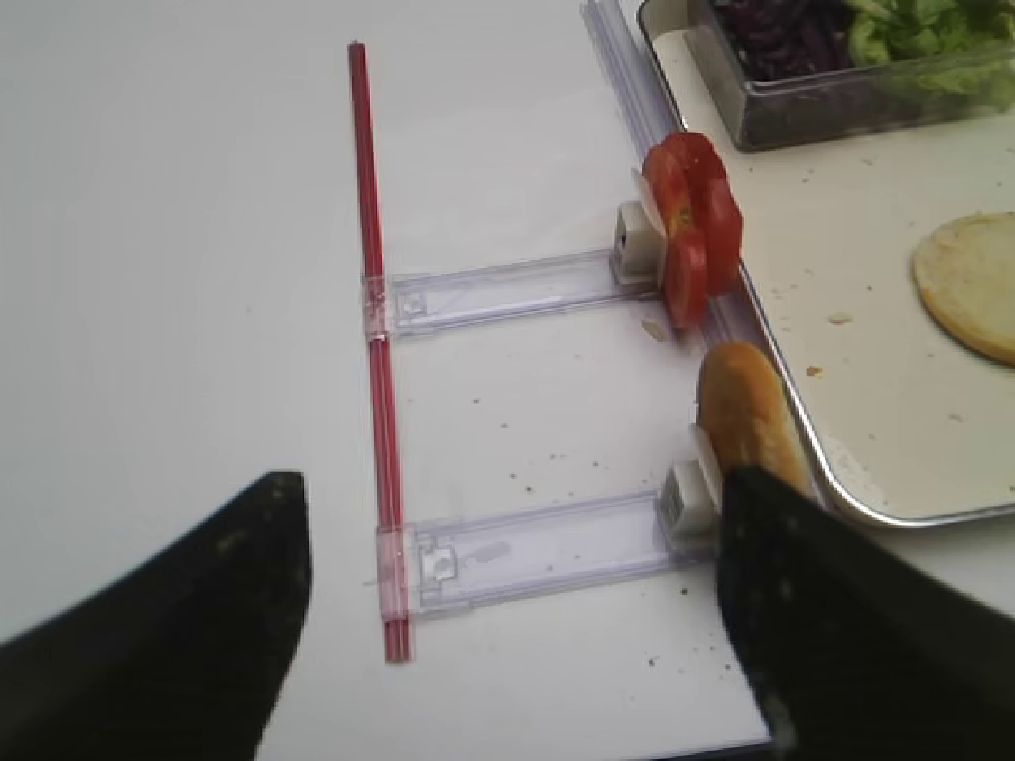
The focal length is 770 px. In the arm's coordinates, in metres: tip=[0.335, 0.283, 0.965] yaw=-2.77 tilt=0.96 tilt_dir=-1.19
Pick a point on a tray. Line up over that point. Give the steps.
Tray: pixel (904, 413)
Spot straight below the gripper: (521, 722)
Error right in the picture ≈ 0.178 m
Error up in the picture ≈ 0.125 m
Picture right, in the arm's axes = (cos(yaw), sin(yaw)) = (cos(-2.77), sin(-2.77)) = (-0.932, -0.363)
Picture up, in the arm's axes = (-sin(yaw), cos(yaw)) = (0.363, -0.932)
Move = error right * picture right + error up * picture up = 0.178 * (-0.932, -0.363) + 0.125 * (0.363, -0.932) = (-0.121, -0.181) m
New position = tip + move = (0.335, 0.283) + (-0.121, -0.181) = (0.214, 0.102) m
Length of the move = sqrt((-0.121)^2 + (-0.181)^2) = 0.218 m
Lined up before the move (within 0.02 m)? 0.218 >= 0.02, so no
